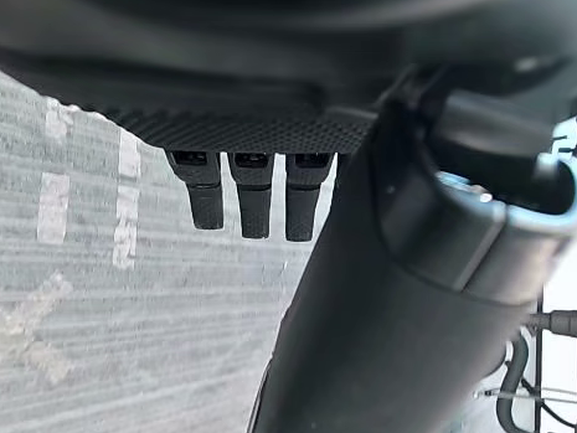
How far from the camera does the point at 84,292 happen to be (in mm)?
585

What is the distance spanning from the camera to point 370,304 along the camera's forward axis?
0.048 metres

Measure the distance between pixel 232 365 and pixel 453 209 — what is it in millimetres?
819

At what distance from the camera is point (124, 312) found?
0.627 meters

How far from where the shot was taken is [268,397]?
63mm

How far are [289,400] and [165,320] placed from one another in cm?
68.5

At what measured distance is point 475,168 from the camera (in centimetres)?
5.1

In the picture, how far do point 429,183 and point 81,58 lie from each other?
46mm

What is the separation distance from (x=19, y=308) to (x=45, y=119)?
281 mm

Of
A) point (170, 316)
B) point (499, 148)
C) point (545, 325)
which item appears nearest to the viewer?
point (499, 148)

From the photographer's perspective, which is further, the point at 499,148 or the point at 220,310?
the point at 220,310

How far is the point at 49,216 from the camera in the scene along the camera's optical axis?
55.8 centimetres

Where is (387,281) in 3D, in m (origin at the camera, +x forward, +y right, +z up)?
(0.047, 0.013, -0.008)

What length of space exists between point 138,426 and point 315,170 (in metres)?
0.681

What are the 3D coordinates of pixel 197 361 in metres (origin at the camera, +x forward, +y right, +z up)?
(0.720, -0.184, -0.294)

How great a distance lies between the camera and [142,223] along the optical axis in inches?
26.20

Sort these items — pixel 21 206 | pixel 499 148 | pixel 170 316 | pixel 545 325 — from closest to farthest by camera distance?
pixel 499 148, pixel 21 206, pixel 170 316, pixel 545 325

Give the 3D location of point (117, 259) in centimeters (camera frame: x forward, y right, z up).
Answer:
(62.7, -29.5, -7.4)

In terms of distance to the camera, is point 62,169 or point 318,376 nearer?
point 318,376

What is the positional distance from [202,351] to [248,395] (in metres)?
0.171

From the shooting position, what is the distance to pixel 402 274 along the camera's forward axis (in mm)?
46

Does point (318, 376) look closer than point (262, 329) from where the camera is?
Yes

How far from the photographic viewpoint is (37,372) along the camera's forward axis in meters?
0.524
